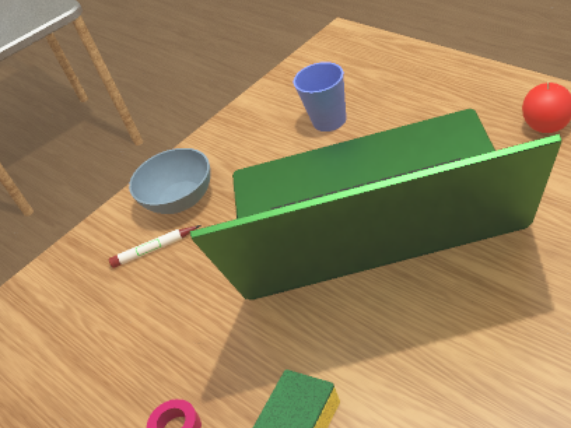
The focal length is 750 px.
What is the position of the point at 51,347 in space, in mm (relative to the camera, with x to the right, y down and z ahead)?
(-289, 166, 953)

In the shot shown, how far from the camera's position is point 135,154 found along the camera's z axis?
231.1 centimetres

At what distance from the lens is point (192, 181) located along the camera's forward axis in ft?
3.641

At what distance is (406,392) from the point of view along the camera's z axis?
77.7cm

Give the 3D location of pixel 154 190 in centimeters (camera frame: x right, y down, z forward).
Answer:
(-18.7, -3.3, 110.6)

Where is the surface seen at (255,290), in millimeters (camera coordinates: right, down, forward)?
(-35, 90, 894)

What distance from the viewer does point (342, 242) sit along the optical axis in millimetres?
809

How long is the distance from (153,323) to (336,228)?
29.8 centimetres

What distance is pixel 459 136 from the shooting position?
1.025m

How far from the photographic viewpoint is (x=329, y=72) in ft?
3.659

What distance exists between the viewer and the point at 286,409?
0.757 metres

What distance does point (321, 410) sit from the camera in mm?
748

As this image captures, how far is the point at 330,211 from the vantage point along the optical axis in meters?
0.726
